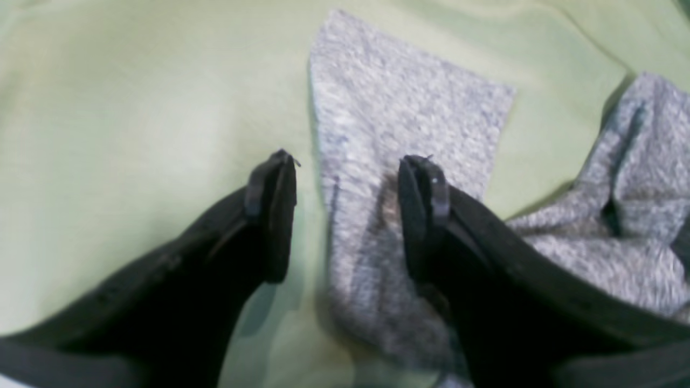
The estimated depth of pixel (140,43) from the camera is one hundred thirty-four millimetres.
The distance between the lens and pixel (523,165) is one hundred fifty-six millimetres.
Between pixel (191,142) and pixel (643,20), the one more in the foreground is pixel (191,142).
